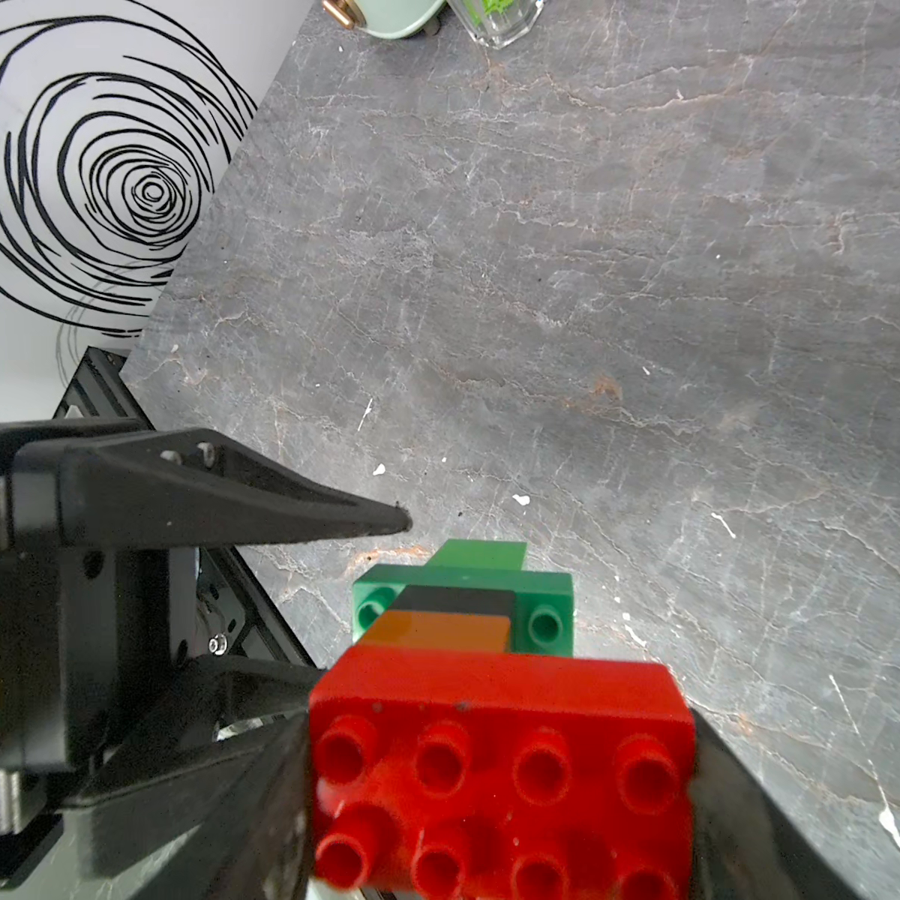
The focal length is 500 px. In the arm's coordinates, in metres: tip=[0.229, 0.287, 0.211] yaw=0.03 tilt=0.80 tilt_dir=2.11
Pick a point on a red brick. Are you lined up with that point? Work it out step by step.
Red brick: at (500, 771)
Spot straight below the gripper: (496, 735)
Offset right in the picture ≈ 0.012 m
Offset up in the picture ≈ 0.003 m
Picture right, in the arm's axes = (cos(yaw), sin(yaw)) = (cos(0.03), sin(0.03)) = (1.000, 0.030)
Picture up, in the arm's axes = (-sin(yaw), cos(yaw)) = (-0.030, 1.000)
Move = offset right * picture right + offset up * picture up = 0.012 * (1.000, 0.030) + 0.003 * (-0.030, 1.000) = (0.012, 0.003) m
New position = tip + move = (0.229, 0.287) + (0.012, 0.003) = (0.241, 0.290) m
Length of the move = sqrt(0.012^2 + 0.003^2) = 0.012 m
Lined up (within 0.02 m)? 0.012 < 0.02, so yes
